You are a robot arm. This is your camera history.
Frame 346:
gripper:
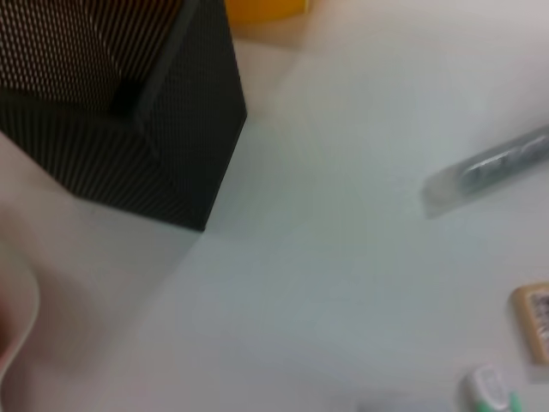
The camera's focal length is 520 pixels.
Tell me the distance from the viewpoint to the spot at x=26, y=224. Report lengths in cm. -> About 26.3 centimetres.
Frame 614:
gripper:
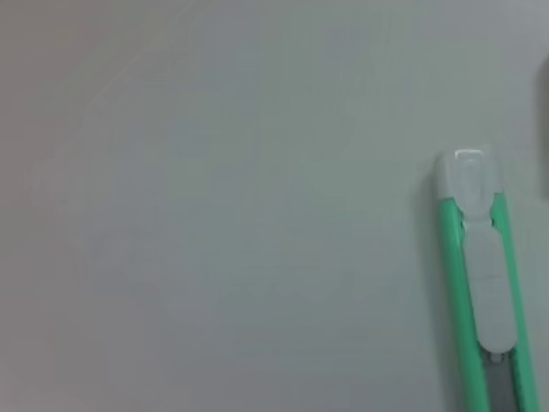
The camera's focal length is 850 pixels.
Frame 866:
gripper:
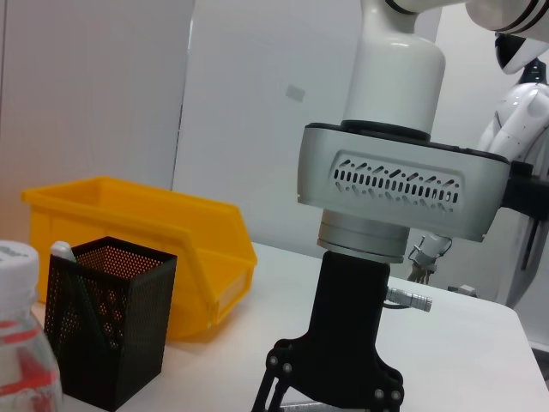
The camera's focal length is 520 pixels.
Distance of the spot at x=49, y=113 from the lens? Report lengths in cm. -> About 61.2 centimetres.
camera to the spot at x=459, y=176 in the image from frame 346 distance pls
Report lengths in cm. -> About 25.1 centimetres.
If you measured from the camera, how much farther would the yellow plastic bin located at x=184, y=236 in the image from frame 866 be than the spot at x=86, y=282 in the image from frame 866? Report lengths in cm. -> About 8.9 centimetres.
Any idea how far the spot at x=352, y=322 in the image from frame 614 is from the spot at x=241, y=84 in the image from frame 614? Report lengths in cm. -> About 6.6 centimetres.
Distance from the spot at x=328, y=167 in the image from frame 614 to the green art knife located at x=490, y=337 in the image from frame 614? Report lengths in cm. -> About 5.7 centimetres.
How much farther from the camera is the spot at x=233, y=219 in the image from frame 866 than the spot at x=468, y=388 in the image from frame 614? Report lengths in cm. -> 41.2 centimetres.
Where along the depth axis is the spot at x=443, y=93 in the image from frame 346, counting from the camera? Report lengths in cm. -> About 26.8 centimetres.
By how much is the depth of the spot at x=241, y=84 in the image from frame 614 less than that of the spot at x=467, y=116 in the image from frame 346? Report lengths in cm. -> 4.5 centimetres.
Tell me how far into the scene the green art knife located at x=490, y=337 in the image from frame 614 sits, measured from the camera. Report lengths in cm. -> About 18.8 centimetres.
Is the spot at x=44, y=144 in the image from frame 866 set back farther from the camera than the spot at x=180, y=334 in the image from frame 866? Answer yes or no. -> Yes.
